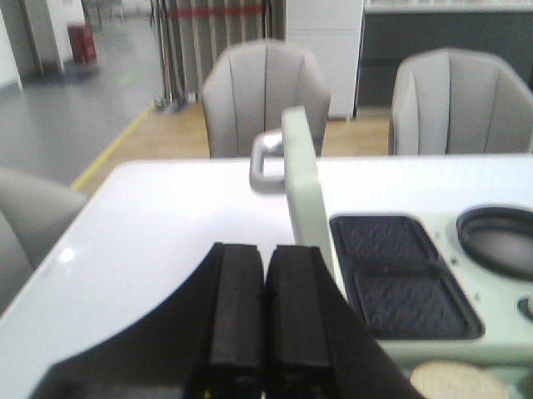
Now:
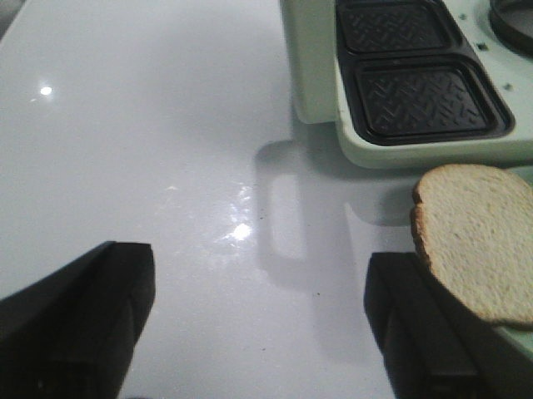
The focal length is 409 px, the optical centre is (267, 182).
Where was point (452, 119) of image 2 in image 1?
[434, 322]
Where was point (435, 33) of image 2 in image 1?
[416, 247]
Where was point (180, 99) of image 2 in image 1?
hidden
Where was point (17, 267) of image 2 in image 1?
out of view
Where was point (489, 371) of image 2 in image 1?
on the gripper
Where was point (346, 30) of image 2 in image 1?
[345, 239]
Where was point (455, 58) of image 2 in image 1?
[433, 269]
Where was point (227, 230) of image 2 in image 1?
out of view
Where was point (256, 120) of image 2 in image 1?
hidden
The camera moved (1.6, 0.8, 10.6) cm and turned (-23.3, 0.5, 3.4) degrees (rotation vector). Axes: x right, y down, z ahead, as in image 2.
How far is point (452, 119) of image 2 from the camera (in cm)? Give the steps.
Match in image 1: (434, 322)
Lens distortion: small
Corrected for the turn = (434, 322) rotated by (23.3, -0.5, -3.4) degrees = (425, 141)
Shift in x = 425 - 452 = -27 px
Pixels from centre = 425 - 267 = 158 px
Depth = (focal length * move right - pixels from centre * move ahead) / shift = (409 * 1.6 - 158 * 10.6) / (-27) = (654.4 - 1674.8) / (-27) = -1020.4 / (-27) = 37.8 cm
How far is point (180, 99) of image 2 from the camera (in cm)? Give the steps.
Match in image 1: hidden, so can't triangulate
Depth: about 48.9 cm
